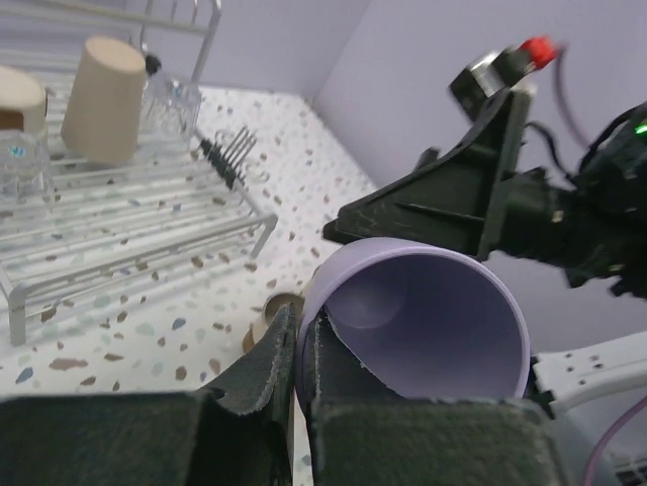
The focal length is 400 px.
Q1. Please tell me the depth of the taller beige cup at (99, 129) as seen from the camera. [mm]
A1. 460

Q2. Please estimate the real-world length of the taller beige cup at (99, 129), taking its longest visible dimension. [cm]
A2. 14.6

